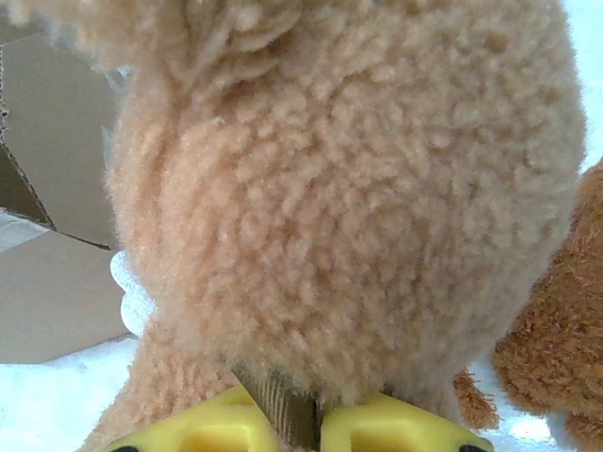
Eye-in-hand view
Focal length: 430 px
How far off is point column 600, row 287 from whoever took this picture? The camera is 0.223m from point column 600, row 287.
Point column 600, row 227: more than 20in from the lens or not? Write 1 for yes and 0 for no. 0
